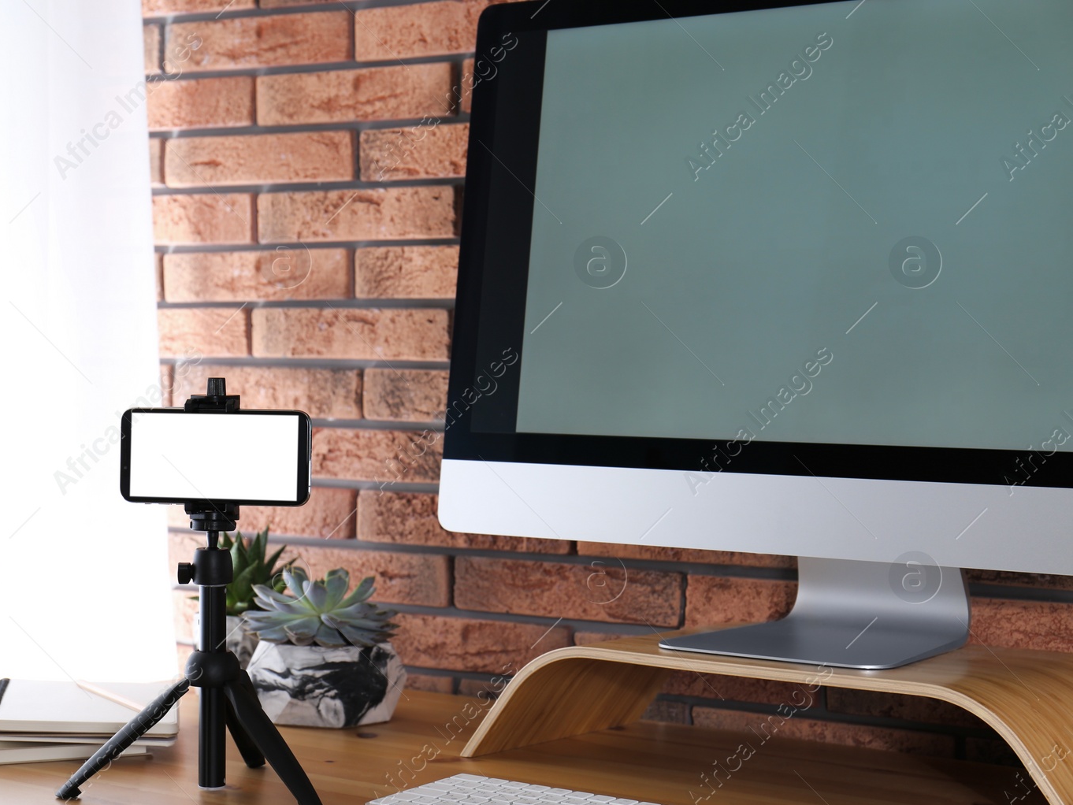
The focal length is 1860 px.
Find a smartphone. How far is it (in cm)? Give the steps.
Pixel: (215, 456)
Edge pixels: (119, 456), (310, 459)
Apparent span = √((310 − 119)² + (459 − 456)²) = 191 px
Real span ≈ 14.3 cm
Depth = focal length × real span ÷ apparent span = 1860 × 14.3 ÷ 191 = 139.3 cm
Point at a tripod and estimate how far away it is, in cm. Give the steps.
Pixel: (213, 667)
Edge pixels: (209, 383), (213, 788)
Apparent span = √((213 − 209)² + (788 − 383)²) = 405 px
Real span ≈ 30.4 cm
Depth = focal length × real span ÷ apparent span = 1860 × 30.4 ÷ 405 = 139.6 cm
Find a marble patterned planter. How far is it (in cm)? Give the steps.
Pixel: (327, 683)
Edge pixels: (250, 680), (402, 686)
Apparent span = √((402 − 250)² + (686 − 680)²) = 152 px
Real span ≈ 13.4 cm
Depth = focal length × real span ÷ apparent span = 1860 × 13.4 ÷ 152 = 164.0 cm
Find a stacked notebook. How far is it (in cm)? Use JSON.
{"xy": [42, 721], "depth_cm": 150.3}
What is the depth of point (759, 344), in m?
1.516
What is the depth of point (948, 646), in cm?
147.1
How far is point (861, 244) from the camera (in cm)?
148.7
